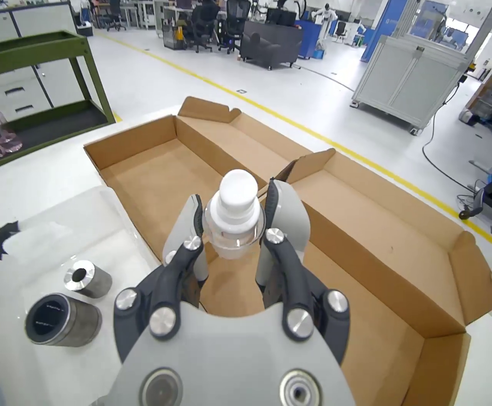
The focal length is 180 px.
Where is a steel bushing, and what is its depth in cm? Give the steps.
Location: (87, 278)
Endpoints: (66, 271), (110, 287)
Apparent size = √((110 − 66)² + (287 − 271)²) = 47 px
Actual size ≈ 6.0 cm
Depth = focal length × actual size ÷ apparent size = 180 × 6.0 ÷ 47 = 23.0 cm
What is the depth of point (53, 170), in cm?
39.9
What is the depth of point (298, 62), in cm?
347.8
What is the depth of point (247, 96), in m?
2.178
